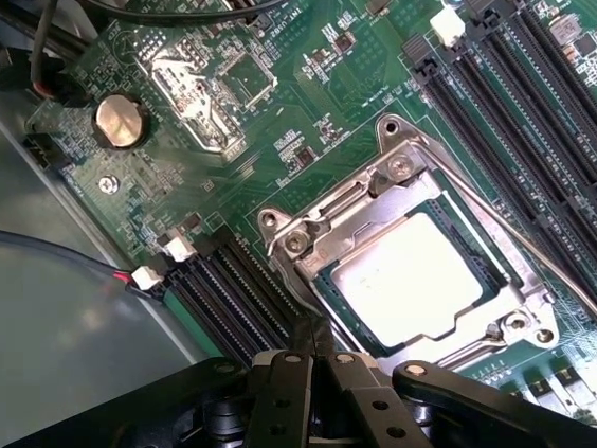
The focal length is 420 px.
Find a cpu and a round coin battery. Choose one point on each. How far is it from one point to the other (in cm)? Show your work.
Cpu: pixel (411, 279), depth ≈ 15.0 cm
Round coin battery: pixel (121, 122), depth ≈ 16.2 cm
Difference in the image plane ≈ 12.5 cm
Depth difference = 16.2 − 15.0 = 1.2 cm
Total distance = √(difference in the image plane² + depth difference²) = √(12.5² + 1.2²) = 12.6 cm
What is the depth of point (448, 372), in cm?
10.5
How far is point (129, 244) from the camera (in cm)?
18.2
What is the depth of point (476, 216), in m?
0.144
